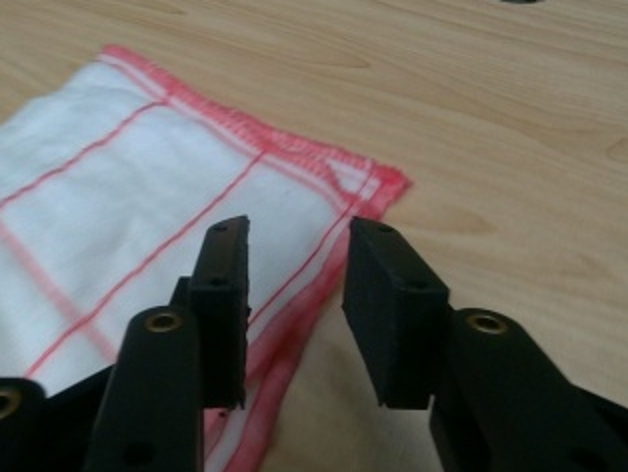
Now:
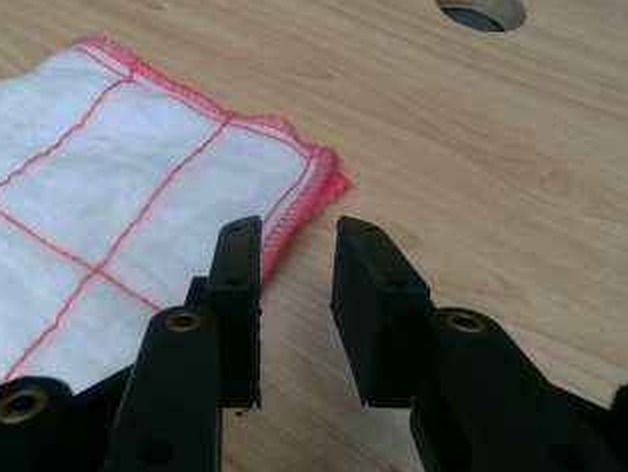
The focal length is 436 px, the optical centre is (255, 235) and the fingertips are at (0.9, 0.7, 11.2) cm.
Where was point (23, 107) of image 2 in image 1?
[52, 125]
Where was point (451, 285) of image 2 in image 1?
[531, 268]
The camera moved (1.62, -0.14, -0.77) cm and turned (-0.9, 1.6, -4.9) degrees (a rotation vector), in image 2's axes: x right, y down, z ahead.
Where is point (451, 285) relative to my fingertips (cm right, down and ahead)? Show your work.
In image 1: (531, 268)
Lens distortion: small
Corrected for the turn = (531, 268) rotated by (0.9, -1.6, 4.9) degrees = (510, 283)
Disparity in x = 510 − 451 = 59 px
Pixels from centre = 510 − 255 = 255 px
Depth = (focal length × move right − pixels from centre × move ahead) / disparity = (436 × 1.62 − 255 × (-0.77)) / 59 = (706.32 − (-196.35)) / 59 = 902.67 / 59 = 15.3 cm
Right of the camera = (x − centre x) × depth / focal length = (451 − 255) × 15.3 / 436 = 6.9 cm
Down from the camera = (y − centre y) × depth / focal length = (285 − 235) × 15.3 / 436 = 1.8 cm
Offset = (right, down, depth) − fingertips = (6.9, 1.8, 15.3) − (0.9, 0.7, 11.2) = (6.0, 1.1, 4.1) cm
Between the fingers? no
